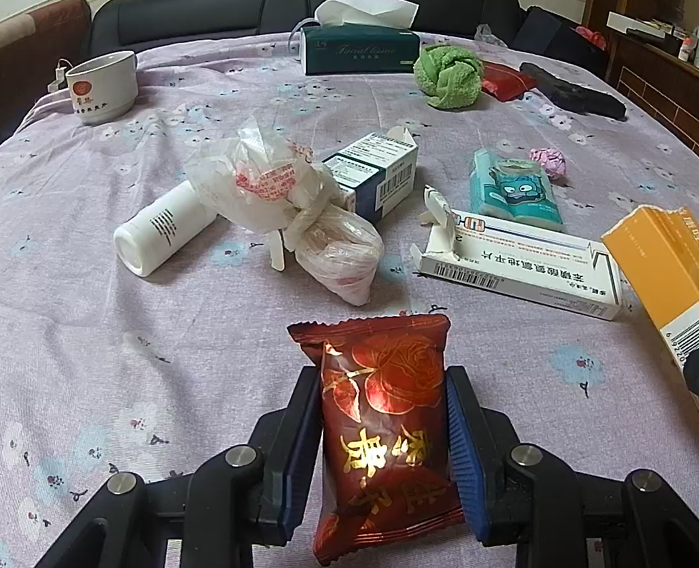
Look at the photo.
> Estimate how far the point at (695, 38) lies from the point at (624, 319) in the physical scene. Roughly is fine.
107 cm
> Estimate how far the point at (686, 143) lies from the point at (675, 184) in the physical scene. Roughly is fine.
66 cm
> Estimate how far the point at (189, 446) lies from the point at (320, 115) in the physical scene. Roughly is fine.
30 cm
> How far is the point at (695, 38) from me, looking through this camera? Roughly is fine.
61 cm
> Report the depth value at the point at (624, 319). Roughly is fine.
18 cm
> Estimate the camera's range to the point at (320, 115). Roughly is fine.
35 cm
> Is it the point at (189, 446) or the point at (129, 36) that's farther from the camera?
the point at (129, 36)
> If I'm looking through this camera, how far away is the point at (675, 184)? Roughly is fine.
30 cm
